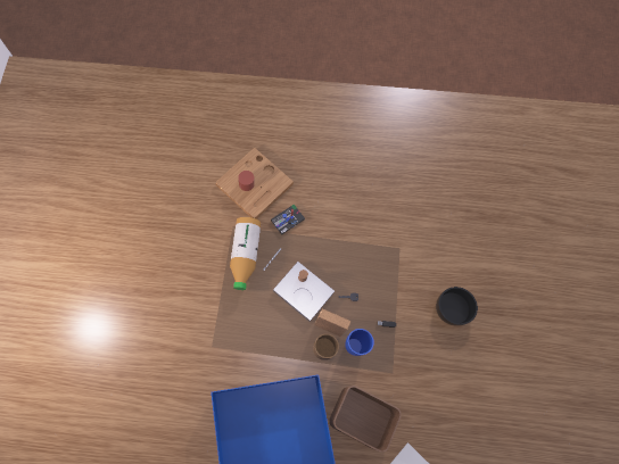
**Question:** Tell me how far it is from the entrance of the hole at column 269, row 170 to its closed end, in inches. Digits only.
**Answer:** 0.3

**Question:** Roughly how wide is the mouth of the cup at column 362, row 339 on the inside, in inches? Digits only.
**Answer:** 2.0

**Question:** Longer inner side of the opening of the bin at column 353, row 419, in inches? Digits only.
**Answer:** 4.6

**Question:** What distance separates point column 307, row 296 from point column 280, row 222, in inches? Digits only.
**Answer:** 8.0

